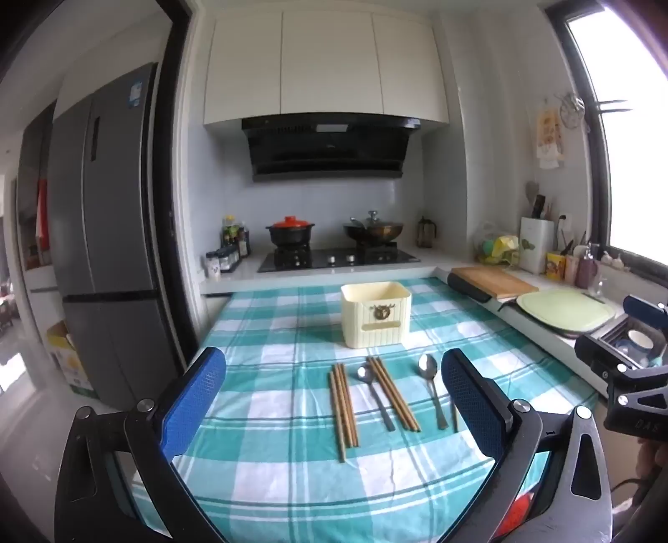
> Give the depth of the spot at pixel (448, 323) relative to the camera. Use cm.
About 69.9 cm.
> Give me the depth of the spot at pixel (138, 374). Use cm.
99.5 cm from the camera.
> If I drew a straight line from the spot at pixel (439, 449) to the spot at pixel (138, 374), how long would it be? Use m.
1.383 m or so.
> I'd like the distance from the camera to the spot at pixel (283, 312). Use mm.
Looks like 836 mm.
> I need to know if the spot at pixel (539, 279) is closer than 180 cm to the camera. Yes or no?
Yes.
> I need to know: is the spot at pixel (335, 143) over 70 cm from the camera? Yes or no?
Yes.
